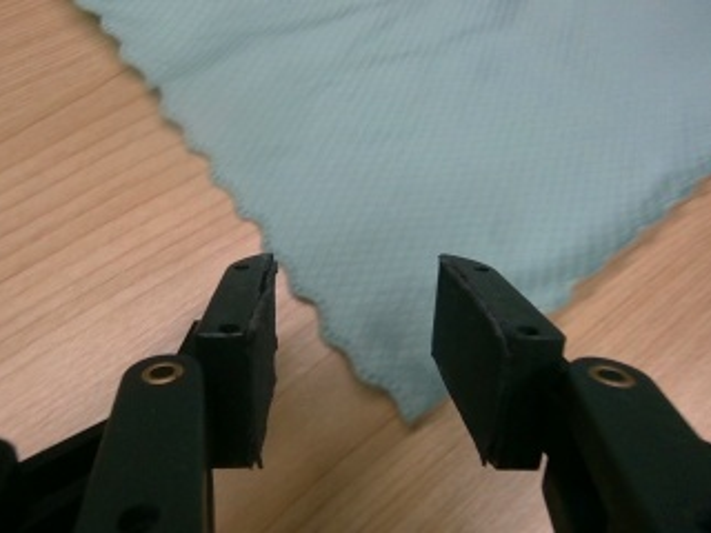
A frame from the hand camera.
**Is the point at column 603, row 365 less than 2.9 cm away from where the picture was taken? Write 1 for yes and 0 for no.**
0

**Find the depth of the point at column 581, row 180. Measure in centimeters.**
15 cm

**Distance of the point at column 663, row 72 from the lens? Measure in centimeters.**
17 cm

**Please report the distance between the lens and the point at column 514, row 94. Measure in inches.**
6 in

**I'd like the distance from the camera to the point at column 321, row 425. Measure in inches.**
4 in

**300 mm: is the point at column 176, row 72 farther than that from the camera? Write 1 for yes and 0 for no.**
0

